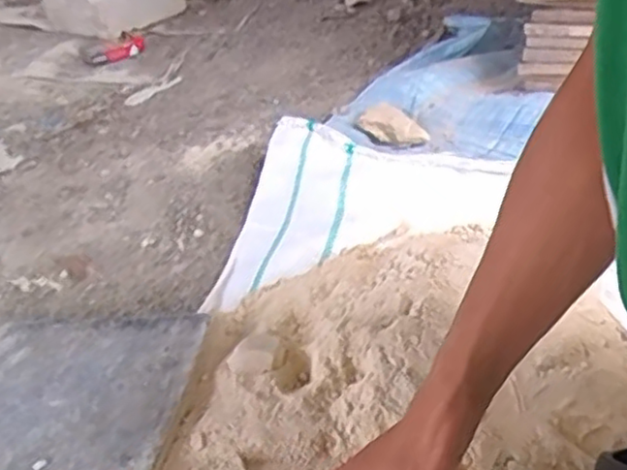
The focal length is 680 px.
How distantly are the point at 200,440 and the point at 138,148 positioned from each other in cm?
55.0

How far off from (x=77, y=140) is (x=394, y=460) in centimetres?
79.1

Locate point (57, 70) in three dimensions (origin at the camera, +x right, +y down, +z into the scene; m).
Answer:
(-0.443, -0.287, 1.234)

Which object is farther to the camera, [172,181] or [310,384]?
[172,181]

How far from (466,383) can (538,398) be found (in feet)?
0.62

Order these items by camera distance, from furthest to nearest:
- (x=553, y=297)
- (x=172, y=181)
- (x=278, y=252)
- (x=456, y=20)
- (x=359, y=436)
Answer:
(x=456, y=20) → (x=172, y=181) → (x=278, y=252) → (x=359, y=436) → (x=553, y=297)

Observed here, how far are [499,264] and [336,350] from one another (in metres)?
0.23

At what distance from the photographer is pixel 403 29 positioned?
1.24 m

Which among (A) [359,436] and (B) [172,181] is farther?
(B) [172,181]

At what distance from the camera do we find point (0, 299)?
76.1cm

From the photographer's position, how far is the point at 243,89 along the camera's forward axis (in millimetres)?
1111

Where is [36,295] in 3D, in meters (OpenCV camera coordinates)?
(-0.300, 0.066, 0.766)

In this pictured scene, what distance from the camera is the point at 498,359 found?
39.5 cm

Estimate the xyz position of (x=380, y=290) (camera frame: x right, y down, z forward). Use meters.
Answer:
(0.065, 0.053, 0.647)

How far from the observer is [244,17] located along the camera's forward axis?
4.498ft

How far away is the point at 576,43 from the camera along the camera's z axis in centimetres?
91.3

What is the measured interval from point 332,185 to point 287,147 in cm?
8.1

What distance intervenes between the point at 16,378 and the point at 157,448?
17.6cm

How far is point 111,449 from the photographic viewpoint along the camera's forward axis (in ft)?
1.81

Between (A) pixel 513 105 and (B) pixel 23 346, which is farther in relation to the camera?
(A) pixel 513 105

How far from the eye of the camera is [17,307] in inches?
29.77

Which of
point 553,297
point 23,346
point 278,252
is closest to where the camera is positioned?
point 553,297

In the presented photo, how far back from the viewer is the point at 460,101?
3.222 feet
